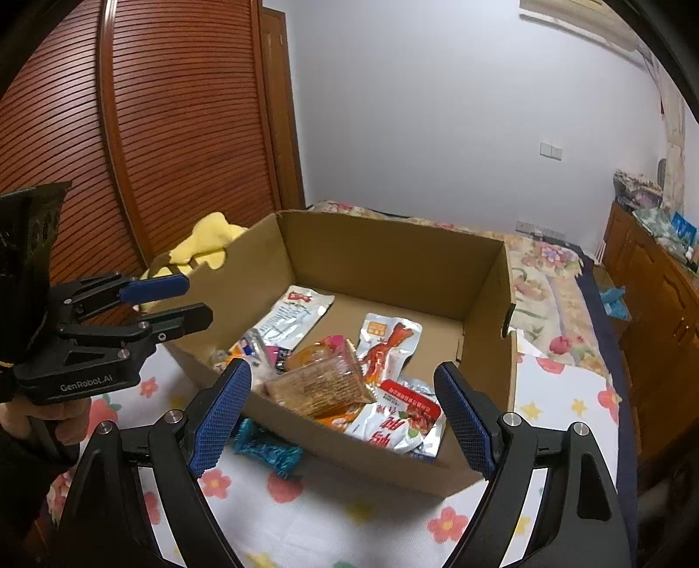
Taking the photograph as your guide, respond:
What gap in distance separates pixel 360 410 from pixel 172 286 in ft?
0.65

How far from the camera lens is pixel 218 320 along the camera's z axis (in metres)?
0.30

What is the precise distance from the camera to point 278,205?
126.4 cm

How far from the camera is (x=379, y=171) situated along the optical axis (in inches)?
77.03

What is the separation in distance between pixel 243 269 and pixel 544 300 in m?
0.94

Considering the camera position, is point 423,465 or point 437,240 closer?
point 423,465

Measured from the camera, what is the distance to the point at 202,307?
0.16m

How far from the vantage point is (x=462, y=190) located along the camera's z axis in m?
1.74

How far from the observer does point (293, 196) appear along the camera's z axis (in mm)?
2176

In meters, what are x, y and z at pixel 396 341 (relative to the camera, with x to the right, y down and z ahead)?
(0.062, 0.060, 0.301)

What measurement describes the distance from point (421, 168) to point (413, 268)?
5.818 feet

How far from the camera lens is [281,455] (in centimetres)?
20.5

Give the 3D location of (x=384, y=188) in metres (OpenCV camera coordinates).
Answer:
(0.335, -0.806, 2.030)

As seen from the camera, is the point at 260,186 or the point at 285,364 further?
the point at 260,186

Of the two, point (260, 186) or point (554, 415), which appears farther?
point (260, 186)

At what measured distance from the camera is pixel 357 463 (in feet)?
0.54

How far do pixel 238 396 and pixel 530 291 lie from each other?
1011 mm

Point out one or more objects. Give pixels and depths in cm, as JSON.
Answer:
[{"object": "teal packet", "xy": [266, 446], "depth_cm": 21.0}]
